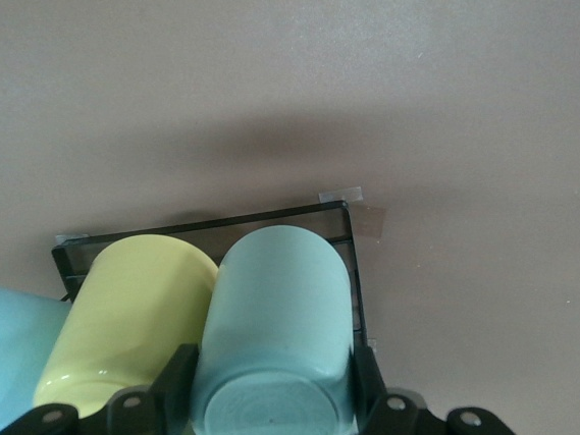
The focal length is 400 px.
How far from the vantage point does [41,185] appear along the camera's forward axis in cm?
29.8

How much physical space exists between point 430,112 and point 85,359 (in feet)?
0.78

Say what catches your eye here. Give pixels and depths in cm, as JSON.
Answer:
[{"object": "sage-green cup", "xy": [275, 342], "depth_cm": 12.6}]

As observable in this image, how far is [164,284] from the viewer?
178 millimetres

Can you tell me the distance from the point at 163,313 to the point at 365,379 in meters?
0.09

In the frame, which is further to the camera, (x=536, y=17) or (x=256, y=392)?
(x=536, y=17)

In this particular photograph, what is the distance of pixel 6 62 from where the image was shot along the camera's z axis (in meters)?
0.27

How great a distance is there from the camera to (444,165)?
0.27 m

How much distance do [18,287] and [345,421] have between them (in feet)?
1.04

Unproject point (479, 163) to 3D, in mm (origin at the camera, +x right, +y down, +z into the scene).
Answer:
(131, -37, 267)

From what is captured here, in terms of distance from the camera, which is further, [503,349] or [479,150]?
[503,349]

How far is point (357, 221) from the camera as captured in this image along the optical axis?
288 millimetres

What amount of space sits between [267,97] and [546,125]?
0.613ft

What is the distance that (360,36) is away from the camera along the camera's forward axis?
0.25 metres

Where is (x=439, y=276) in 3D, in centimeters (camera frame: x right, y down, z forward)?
(11.5, 4.5, 29.7)

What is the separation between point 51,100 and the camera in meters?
0.28

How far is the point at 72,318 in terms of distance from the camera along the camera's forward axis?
16.9 cm

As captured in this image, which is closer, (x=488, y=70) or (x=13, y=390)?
(x=13, y=390)
